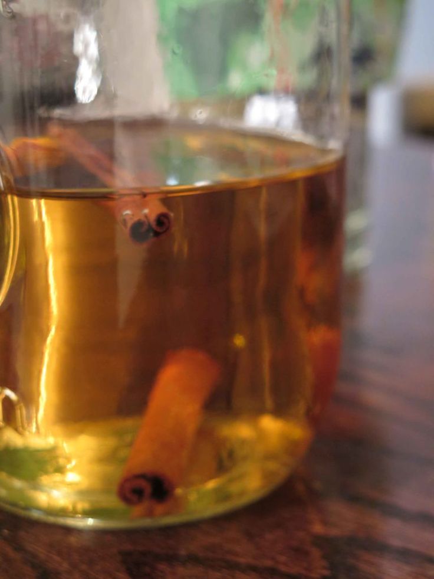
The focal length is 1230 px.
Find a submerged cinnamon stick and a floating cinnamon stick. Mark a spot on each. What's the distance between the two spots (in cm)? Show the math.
Submerged cinnamon stick: at (168, 428), depth ≈ 36.0 cm
Floating cinnamon stick: at (99, 165), depth ≈ 37.1 cm
Offset in the image plane ≈ 8.1 cm
Depth offset = 37.1 - 36.0 = 1.1 cm
Straight-line distance = √(offset in the image plane² + depth offset²) = √(8.1² + 1.1²) = 8.2 cm
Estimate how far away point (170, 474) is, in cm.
36.3
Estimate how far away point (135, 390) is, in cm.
35.6
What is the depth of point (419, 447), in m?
0.43
